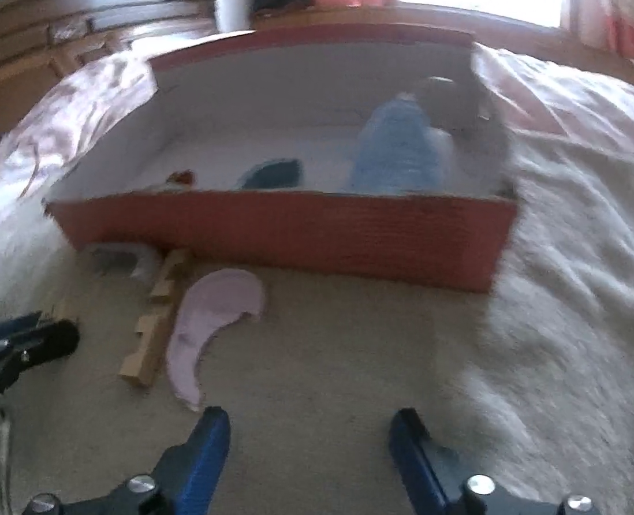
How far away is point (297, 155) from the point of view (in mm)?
257

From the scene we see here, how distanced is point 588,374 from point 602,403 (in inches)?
0.60

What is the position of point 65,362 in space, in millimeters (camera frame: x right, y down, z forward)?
(-140, 52, 154)

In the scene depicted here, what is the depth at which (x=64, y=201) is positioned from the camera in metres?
0.183

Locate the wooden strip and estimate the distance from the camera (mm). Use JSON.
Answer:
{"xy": [156, 322], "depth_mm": 152}

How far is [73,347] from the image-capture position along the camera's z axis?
0.516 ft

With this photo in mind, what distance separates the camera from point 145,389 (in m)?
0.138

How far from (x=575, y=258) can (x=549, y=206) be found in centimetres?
4.6

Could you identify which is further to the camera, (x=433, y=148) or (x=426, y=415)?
(x=433, y=148)

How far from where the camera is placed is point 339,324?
0.151 metres

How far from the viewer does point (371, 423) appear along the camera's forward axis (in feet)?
0.388

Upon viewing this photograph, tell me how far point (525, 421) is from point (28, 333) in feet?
0.759

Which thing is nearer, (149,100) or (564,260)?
(564,260)

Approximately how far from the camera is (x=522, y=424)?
10.8 cm

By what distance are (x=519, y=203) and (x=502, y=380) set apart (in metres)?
0.070

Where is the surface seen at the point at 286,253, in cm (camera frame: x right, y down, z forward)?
(-1.5, -0.2, 16.9)

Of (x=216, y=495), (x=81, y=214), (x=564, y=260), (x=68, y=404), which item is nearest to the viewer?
(x=216, y=495)

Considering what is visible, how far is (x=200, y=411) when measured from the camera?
0.421 ft
